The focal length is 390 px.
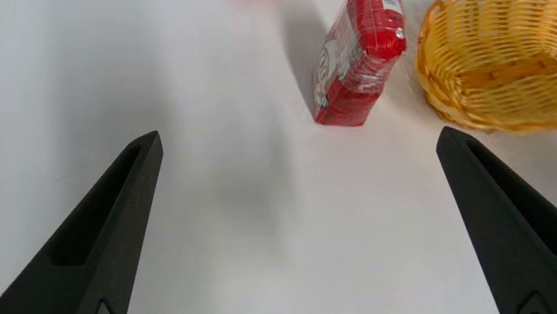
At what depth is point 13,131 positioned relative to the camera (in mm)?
245

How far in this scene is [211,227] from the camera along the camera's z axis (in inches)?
9.23

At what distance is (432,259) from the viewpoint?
0.789ft

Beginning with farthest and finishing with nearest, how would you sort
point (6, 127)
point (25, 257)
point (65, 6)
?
point (65, 6) > point (6, 127) > point (25, 257)

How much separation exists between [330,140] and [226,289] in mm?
118

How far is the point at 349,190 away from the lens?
9.96 inches

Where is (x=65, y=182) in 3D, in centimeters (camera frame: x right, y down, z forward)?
(-13.2, 1.6, 23.6)

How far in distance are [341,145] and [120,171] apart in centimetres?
18.4

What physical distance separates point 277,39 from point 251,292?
0.606ft

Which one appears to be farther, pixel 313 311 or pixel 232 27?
pixel 232 27

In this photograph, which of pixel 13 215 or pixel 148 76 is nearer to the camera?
pixel 13 215

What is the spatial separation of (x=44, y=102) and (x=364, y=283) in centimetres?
23.8

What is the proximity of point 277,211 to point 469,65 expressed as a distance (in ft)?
0.589

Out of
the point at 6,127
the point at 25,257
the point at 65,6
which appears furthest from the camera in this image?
the point at 65,6

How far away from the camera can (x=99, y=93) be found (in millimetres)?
262

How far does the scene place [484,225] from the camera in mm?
99

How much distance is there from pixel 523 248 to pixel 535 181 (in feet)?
0.741

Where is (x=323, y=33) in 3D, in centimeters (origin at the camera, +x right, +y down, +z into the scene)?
(3.5, -9.7, 30.1)

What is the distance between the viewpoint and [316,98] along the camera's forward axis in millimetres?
266

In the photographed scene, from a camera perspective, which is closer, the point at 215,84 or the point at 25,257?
the point at 25,257

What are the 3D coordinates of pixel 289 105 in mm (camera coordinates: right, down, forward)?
(8, -36, 273)

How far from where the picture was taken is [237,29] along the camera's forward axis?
295 mm

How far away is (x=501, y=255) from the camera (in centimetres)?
9.2
